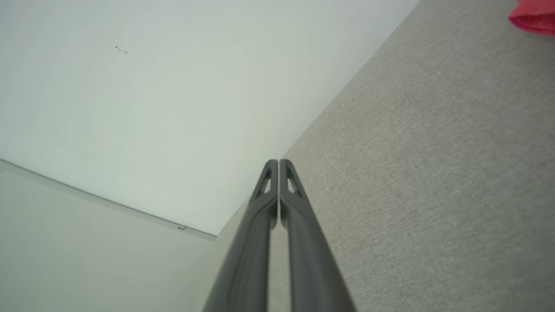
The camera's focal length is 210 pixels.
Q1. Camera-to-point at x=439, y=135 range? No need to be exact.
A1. Approximately 7 inches.

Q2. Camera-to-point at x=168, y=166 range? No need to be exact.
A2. Approximately 32 inches.

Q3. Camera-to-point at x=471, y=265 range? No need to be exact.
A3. Approximately 5 inches.

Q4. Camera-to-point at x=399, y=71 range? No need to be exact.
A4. Approximately 11 inches.

